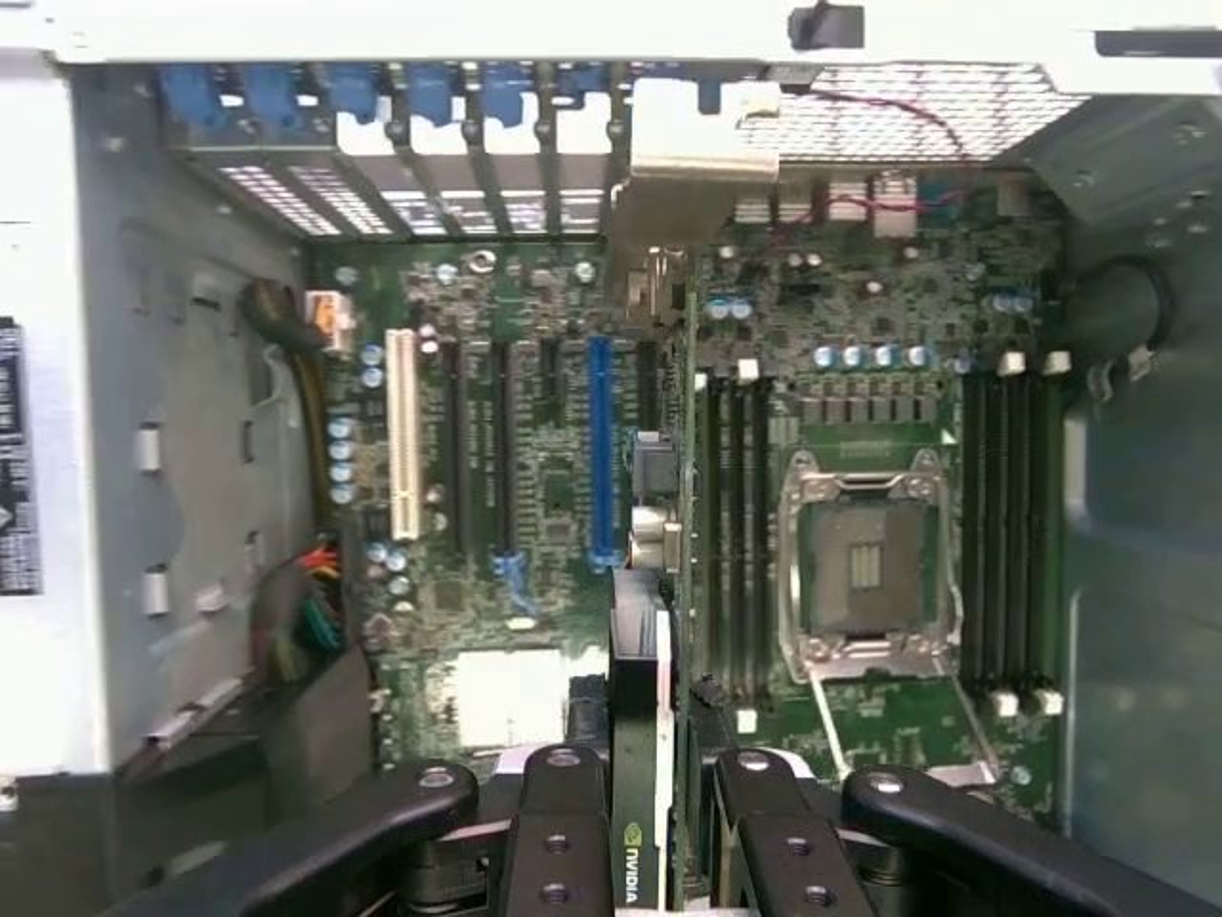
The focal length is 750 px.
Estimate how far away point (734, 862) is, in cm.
8.8
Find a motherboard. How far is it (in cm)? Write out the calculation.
Location: (871, 373)
Opposite edges: (344, 516), (1058, 498)
Span in pixels = sqrt((1058 - 344)**2 + (516 - 498)**2) = 714 px
Real span ~ 30.8 cm
Depth = focal length * real span / span in pixels = 750 * 30.8 / 714 = 32.4 cm
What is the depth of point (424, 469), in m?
0.31
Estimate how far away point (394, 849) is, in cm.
8.8
